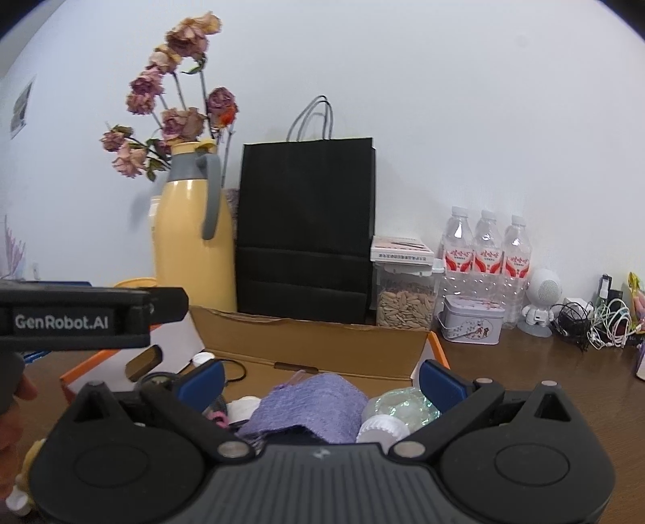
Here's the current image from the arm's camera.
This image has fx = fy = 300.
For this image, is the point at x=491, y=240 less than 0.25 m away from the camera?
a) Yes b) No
b
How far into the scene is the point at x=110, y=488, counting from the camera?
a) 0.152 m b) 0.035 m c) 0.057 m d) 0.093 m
b
